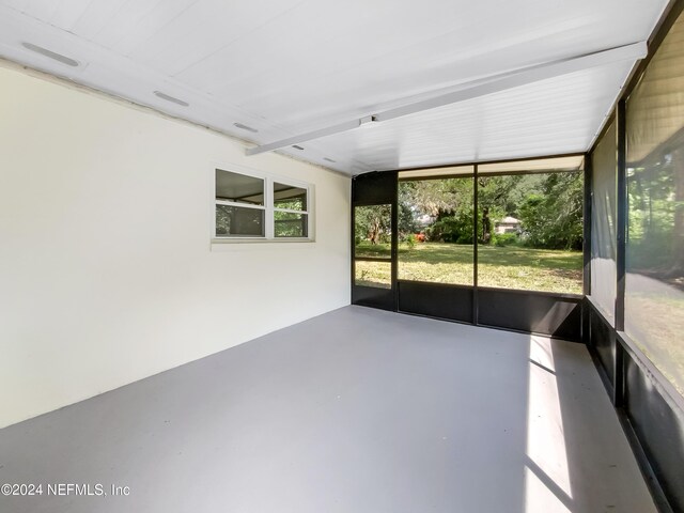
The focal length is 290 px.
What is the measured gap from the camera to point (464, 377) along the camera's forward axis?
2.88 metres

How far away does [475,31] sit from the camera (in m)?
1.63

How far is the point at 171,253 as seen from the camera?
9.92 ft

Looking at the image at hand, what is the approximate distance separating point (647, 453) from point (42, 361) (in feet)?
13.5

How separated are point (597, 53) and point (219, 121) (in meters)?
3.12

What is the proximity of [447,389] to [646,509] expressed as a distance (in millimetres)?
1324

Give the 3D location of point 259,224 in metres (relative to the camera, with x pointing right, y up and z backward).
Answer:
(-1.19, 0.45, -4.20)

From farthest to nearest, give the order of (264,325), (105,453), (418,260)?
(418,260)
(264,325)
(105,453)

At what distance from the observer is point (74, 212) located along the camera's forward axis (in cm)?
234

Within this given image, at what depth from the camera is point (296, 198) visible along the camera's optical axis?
15.7ft

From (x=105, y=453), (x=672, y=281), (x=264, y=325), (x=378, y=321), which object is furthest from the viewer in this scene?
(x=378, y=321)

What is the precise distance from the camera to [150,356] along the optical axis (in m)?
2.87

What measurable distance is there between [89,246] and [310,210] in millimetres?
3079

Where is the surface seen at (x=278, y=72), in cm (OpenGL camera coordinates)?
(-46, 133, -210)

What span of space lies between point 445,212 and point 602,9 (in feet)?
16.8

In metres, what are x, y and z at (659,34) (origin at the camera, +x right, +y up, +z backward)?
(1.70, 1.19, -1.57)

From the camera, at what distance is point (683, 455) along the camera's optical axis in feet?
4.39

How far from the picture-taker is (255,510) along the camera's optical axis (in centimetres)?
143

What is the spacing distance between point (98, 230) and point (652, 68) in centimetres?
406

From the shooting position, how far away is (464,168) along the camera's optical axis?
4777 millimetres

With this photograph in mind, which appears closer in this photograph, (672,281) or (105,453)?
(672,281)

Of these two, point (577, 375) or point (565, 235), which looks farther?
point (565, 235)
